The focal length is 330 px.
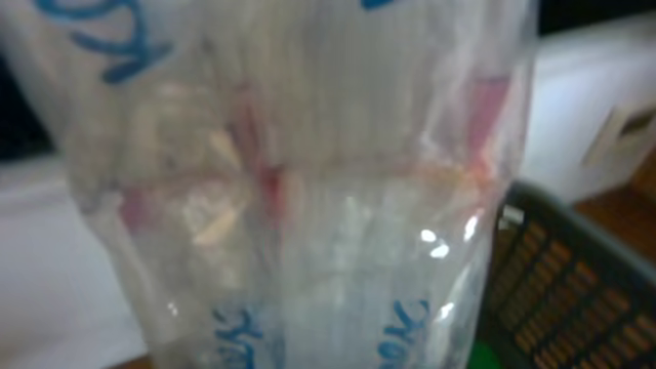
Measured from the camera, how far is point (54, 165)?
35.8cm

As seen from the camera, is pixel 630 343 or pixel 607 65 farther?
pixel 607 65

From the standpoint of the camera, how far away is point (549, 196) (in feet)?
1.388

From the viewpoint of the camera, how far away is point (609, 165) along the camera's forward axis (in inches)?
28.54

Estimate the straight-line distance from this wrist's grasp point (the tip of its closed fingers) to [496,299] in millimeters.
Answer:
540

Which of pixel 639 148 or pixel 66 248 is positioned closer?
pixel 66 248

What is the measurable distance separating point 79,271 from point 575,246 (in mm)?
612

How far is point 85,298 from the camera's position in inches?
17.71

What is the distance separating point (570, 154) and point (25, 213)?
851mm

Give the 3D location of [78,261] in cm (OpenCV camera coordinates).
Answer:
(-31.2, 9.5, 41.1)

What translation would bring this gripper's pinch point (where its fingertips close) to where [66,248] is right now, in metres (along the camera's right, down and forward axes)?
(-0.313, 0.042, 0.298)

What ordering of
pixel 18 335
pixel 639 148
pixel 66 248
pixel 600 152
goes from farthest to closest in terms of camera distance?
pixel 639 148 > pixel 600 152 > pixel 18 335 > pixel 66 248

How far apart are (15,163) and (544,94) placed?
0.703 m

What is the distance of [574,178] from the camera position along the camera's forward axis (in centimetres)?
70.7

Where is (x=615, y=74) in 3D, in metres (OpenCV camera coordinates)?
(0.471, -0.183, 0.541)

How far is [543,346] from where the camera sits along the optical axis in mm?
470

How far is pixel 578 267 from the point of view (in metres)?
0.391

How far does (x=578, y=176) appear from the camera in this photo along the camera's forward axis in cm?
70.8

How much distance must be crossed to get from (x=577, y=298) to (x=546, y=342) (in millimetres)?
104

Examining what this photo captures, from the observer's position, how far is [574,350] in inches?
16.73

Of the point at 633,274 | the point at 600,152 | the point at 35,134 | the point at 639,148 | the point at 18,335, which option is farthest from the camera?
the point at 639,148

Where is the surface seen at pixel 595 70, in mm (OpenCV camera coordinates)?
(419, -181, 518)

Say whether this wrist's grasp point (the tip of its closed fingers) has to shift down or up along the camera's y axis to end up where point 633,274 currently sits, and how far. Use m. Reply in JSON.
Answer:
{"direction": "down", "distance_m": 0.057}

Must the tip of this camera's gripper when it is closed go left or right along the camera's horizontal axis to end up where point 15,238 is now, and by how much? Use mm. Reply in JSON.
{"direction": "left", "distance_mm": 346}

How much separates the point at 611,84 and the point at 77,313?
902 millimetres

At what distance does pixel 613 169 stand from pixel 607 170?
2.0 cm
